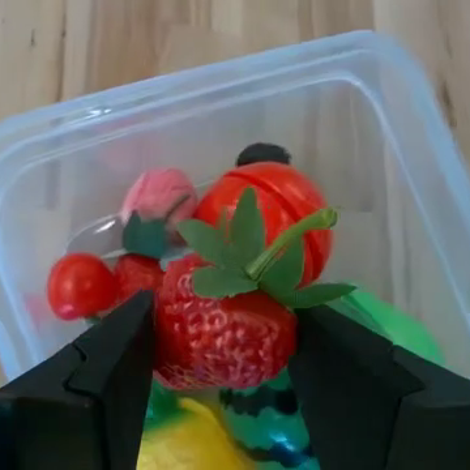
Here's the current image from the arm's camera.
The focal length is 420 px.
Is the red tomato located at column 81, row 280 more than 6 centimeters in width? No.
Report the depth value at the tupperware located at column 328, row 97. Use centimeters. 23.2 centimeters.
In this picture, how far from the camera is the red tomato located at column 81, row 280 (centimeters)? 15.4 centimeters.
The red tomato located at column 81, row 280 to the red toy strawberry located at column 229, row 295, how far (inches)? 3.2 inches.
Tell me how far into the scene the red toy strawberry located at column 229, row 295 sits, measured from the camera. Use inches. 3.5 inches.
